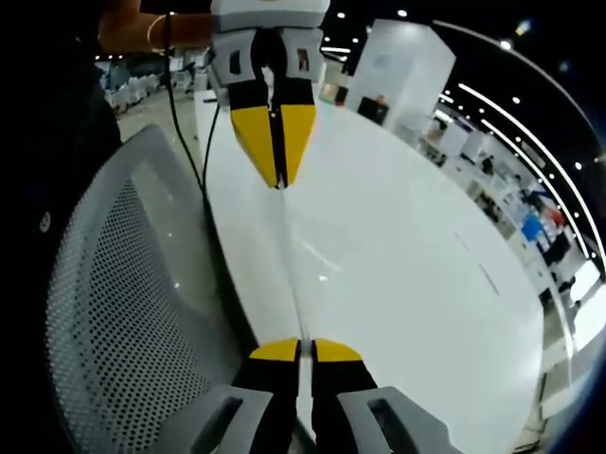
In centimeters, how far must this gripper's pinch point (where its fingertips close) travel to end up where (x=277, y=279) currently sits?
12.9

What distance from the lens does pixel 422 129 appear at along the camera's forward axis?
188.6 centimetres

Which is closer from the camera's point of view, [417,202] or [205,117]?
[417,202]

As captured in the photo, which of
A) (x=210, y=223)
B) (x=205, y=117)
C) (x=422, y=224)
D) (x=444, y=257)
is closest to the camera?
(x=210, y=223)

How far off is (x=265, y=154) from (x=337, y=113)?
133.2 cm

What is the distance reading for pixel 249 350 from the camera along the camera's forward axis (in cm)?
19.3

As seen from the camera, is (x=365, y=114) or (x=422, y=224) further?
(x=365, y=114)

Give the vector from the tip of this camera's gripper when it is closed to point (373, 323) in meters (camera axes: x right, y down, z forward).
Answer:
(0.080, 0.051, 0.110)

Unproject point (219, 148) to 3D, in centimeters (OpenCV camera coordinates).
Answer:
(-21.3, -23.8, 43.5)

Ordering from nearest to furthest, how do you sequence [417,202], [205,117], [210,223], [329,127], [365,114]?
[210,223], [417,202], [205,117], [329,127], [365,114]

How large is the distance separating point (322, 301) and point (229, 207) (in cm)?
20.6

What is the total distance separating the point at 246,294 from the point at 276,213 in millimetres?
153

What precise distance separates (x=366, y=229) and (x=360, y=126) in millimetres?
941

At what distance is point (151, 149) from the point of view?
0.183m

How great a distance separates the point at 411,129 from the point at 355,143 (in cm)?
213.3

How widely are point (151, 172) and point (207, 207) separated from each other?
0.120 m

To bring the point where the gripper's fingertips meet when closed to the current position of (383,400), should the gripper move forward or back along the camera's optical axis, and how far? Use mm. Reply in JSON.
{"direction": "back", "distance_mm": 80}

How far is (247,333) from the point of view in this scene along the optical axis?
202 mm

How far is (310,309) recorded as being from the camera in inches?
9.15

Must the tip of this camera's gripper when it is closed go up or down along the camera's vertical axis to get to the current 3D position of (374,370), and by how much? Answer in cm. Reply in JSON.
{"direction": "down", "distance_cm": 9.7}

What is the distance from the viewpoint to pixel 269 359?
0.078 meters

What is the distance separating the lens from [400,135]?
2.216 m

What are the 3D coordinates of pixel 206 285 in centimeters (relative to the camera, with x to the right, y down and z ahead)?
(-11.7, 5.1, 22.1)

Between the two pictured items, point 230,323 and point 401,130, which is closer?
point 230,323

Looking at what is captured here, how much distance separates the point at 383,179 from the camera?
544mm

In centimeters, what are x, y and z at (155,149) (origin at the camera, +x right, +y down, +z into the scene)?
(-19.7, -12.5, 19.3)

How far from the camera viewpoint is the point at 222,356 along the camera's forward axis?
6.94 inches
